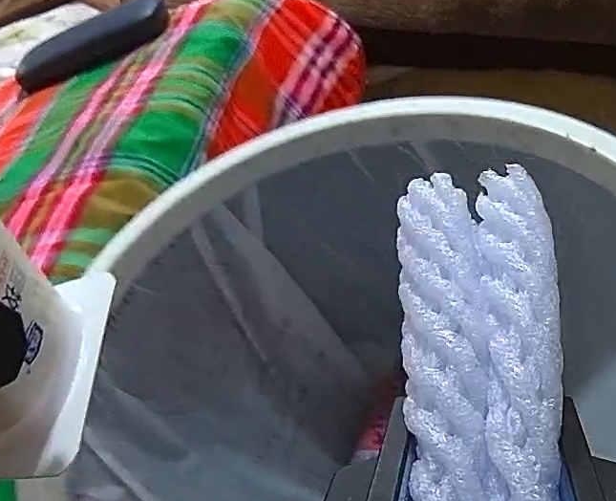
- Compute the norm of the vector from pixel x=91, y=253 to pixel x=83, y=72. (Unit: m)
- 0.248 meters.
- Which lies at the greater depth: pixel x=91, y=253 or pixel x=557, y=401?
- Pixel x=91, y=253.
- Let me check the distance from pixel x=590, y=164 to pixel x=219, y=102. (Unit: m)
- 0.245 meters.
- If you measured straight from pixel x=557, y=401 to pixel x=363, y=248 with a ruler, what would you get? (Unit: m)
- 0.189 meters.
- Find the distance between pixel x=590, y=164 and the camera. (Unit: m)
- 0.189 meters.
